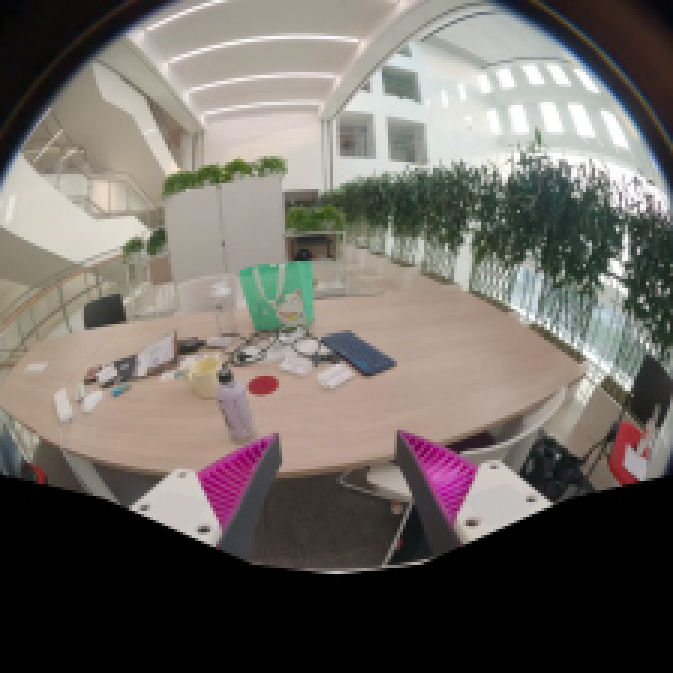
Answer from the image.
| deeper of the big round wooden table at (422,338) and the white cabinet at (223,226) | the white cabinet |
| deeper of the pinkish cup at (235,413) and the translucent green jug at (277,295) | the translucent green jug |
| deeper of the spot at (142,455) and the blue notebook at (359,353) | the blue notebook at (359,353) |
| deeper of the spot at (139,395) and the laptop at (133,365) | the laptop at (133,365) |
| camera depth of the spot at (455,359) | 82.3 cm |
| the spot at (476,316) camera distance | 116.4 cm |
